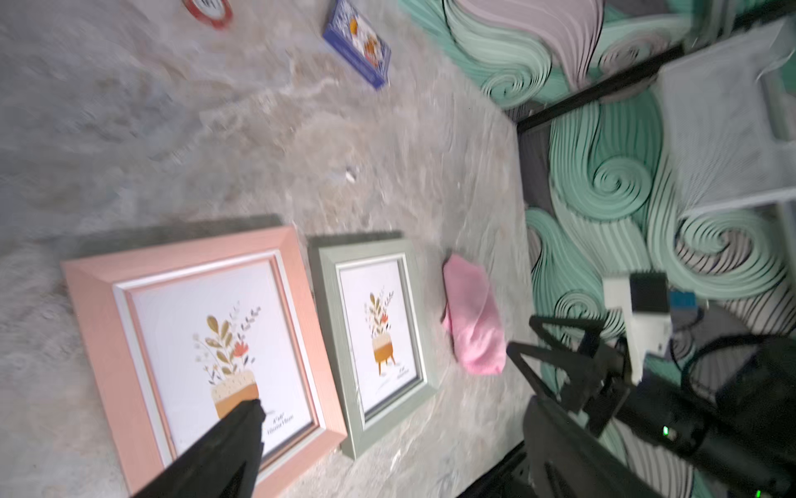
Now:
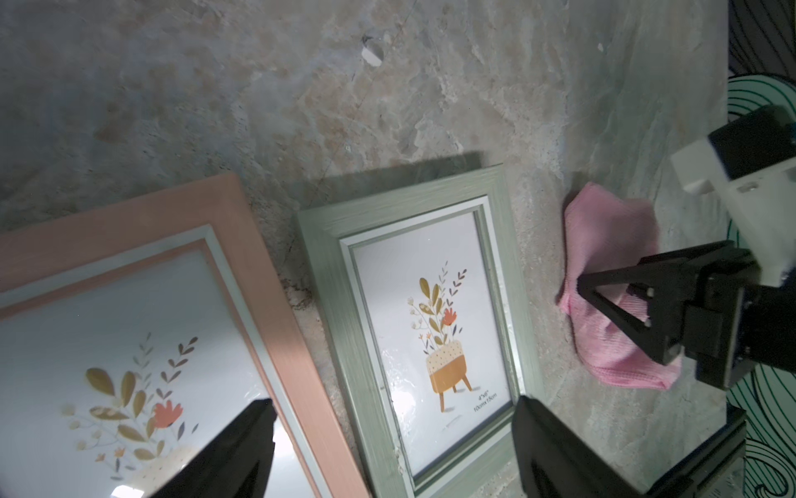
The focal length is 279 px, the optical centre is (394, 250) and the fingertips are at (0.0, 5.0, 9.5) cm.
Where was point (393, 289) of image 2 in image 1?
[357, 297]
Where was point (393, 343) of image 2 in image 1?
[356, 328]
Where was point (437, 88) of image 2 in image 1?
[380, 196]
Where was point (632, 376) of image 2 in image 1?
[484, 365]
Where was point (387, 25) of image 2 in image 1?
[358, 163]
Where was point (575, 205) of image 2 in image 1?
[448, 266]
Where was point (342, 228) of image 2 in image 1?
[336, 259]
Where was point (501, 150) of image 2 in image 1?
[411, 231]
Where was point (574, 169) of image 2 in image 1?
[448, 246]
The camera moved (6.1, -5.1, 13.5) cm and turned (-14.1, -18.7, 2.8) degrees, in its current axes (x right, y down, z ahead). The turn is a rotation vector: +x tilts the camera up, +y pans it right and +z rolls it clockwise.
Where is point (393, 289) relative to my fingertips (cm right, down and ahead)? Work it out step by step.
Same point in image 1: (357, 297)
Lens distortion: small
Without the rotation = (357, 297) rotated by (14.1, 18.7, -2.8) degrees = (450, 227)
Parallax in y = 227 - 289 = -62 px
Pixels from centre = 227 - 250 = -23 px
Depth = (focal length · move down - pixels from centre · move ahead) / parallax = (279 · (-5.1) - (-23) · 13.5) / (-62) = (-1422.9 - (-310.5)) / (-62) = -1112.4 / (-62) = 17.9 cm
Right of the camera ≈ 0.0 cm
Down from the camera ≈ 2.3 cm
Offset = (right, down, depth) - fingertips = (0.0, 2.3, 17.9) - (0.0, 5.0, 9.5) = (0.0, -2.7, 8.4) cm
If I closed now, would that point be between the fingertips? no
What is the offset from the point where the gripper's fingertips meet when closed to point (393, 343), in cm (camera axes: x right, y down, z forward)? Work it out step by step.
Same point in image 1: (356, 328)
Lens distortion: small
Without the rotation = (356, 328) rotated by (14.1, 18.7, -2.8) degrees = (450, 257)
Parallax in y = 257 - 343 = -86 px
Pixels from centre = 257 - 250 = 7 px
Depth = (focal length · move down - pixels from centre · move ahead) / parallax = (279 · (-5.1) - 7 · 13.5) / (-86) = (-1422.9 - 94.5) / (-86) = -1517.4 / (-86) = 17.6 cm
Right of the camera ≈ 0.0 cm
Down from the camera ≈ 5.5 cm
Offset = (right, down, depth) - fingertips = (0.0, 5.5, 17.6) - (0.0, 5.0, 9.5) = (0.0, 0.5, 8.1) cm
If I closed now, would that point be between the fingertips? no
